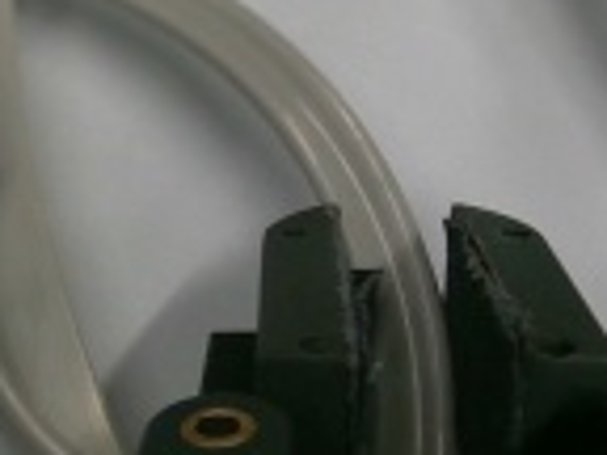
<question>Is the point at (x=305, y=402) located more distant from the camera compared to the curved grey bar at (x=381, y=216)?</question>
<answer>no</answer>
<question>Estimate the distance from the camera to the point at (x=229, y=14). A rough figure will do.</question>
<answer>approx. 13 cm</answer>
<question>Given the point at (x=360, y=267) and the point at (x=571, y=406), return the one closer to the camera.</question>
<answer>the point at (x=571, y=406)</answer>
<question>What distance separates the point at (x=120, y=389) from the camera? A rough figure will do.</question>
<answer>approx. 10 cm</answer>
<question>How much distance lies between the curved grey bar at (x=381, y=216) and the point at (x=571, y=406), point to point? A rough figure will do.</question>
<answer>approx. 4 cm</answer>
